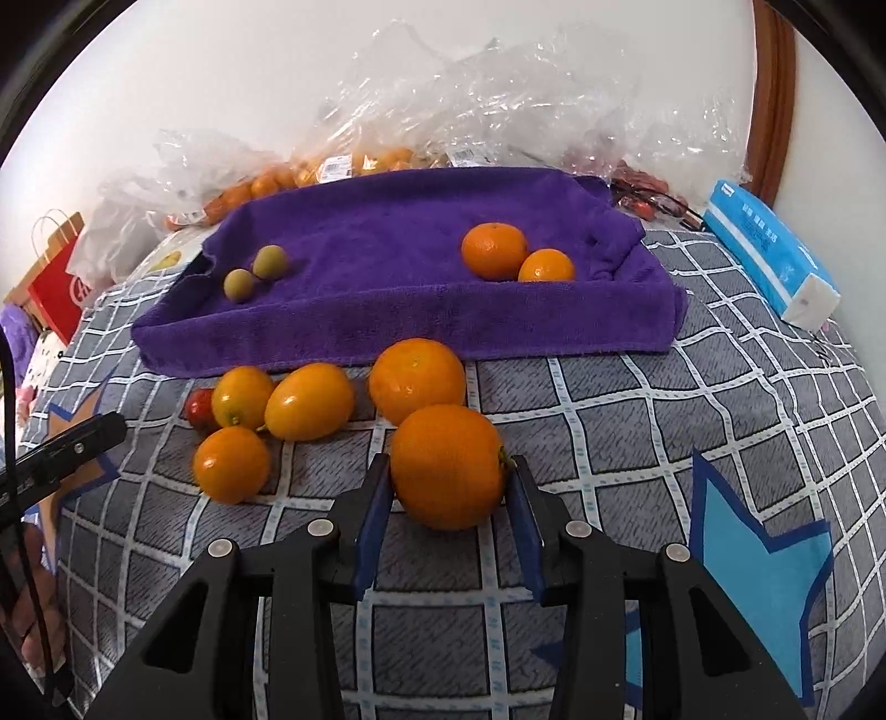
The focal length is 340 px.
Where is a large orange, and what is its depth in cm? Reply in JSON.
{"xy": [447, 471], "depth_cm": 9.4}
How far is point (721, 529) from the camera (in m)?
0.10
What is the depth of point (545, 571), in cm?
6.7
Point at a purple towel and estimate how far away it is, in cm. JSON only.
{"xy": [380, 273], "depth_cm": 21.6}
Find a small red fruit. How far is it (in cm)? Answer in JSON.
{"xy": [198, 406], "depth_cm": 13.6}
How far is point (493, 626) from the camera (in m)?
0.09
